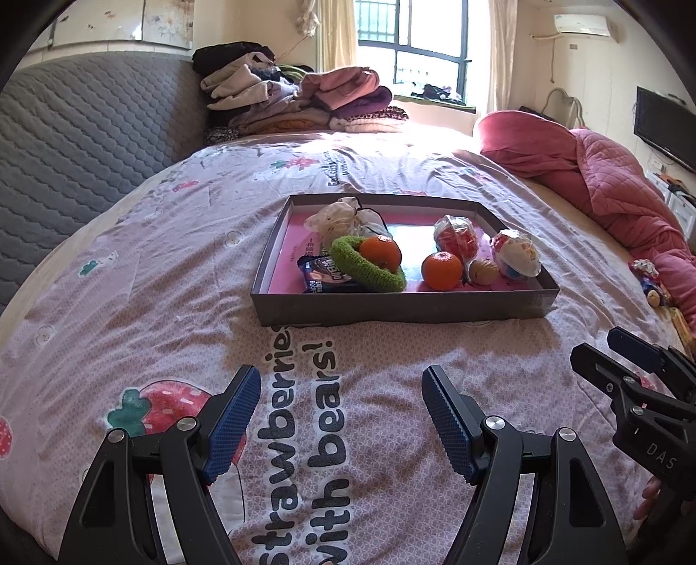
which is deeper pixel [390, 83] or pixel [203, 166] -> Pixel [390, 83], by depth.
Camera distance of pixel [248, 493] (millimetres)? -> Estimated at 117 mm.
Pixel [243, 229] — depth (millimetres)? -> Around 331 mm.
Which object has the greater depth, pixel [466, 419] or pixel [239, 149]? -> Looks like pixel [239, 149].
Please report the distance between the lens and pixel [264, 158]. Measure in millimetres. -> Pixel [264, 158] sits about 604 mm away.
